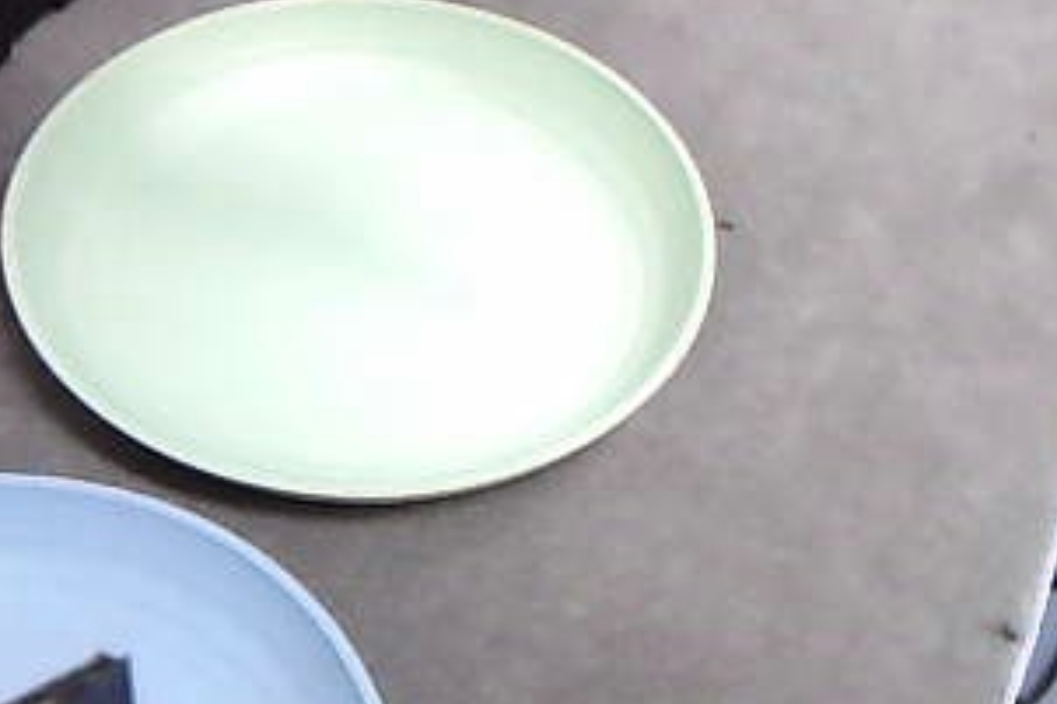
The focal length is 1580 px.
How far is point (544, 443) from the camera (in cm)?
44.3
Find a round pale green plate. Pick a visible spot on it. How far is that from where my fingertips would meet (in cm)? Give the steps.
Where the fingertips would meet: at (669, 701), depth: about 13.3 cm
Round pale green plate: at (344, 246), depth: about 47.8 cm
Ahead = object depth - fingertip depth = 47.8 - 13.3 = 34.5 cm
Right of the fingertips: about -9.8 cm
Down from the fingertips: about -6.7 cm
Distance = sqrt(ahead^2 + right^2 + down^2) = sqrt(34.5^2 + (-9.8)^2 + (-6.7)^2) = 36.5 cm
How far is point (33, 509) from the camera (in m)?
0.384
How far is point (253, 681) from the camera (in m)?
0.376
